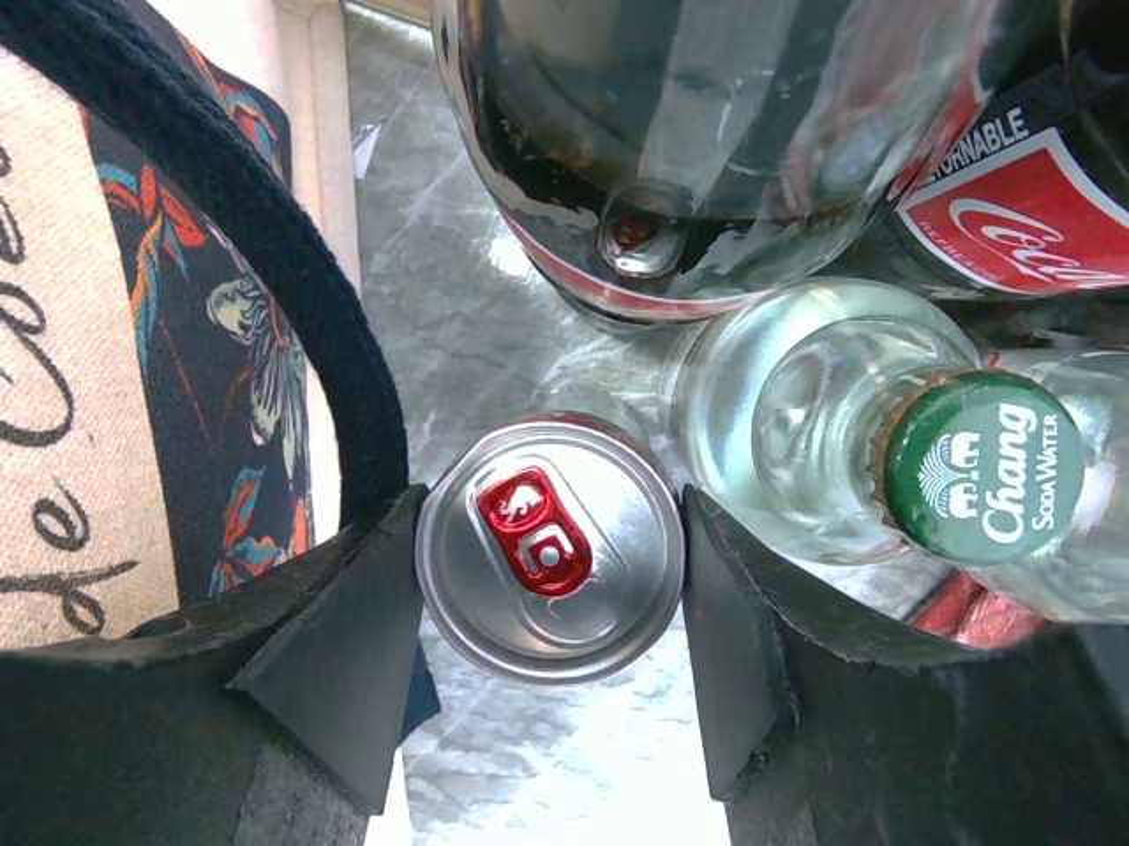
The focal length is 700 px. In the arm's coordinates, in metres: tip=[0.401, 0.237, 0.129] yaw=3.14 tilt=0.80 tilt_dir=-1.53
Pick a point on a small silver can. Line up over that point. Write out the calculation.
Small silver can: pixel (551, 545)
Spot straight below the gripper: (553, 505)
Error right in the picture ≈ 0.002 m
Error up in the picture ≈ -0.004 m
Picture right, in the arm's axes = (cos(yaw), sin(yaw)) = (cos(3.14), sin(3.14)) = (-1.000, 0.002)
Picture up, in the arm's axes = (-sin(yaw), cos(yaw)) = (-0.002, -1.000)
Move = error right × picture right + error up × picture up = 0.002 × (-1.000, 0.002) + (-0.004) × (-0.002, -1.000) = (-0.002, 0.004) m
Goal = tip + move = (0.401, 0.237) + (-0.002, 0.004) = (0.399, 0.241) m
Distance to move = √((-0.002)² + 0.004²) = 0.004 m
Lined up to begin with (within 0.02 m)? 0.004 < 0.02, so yes
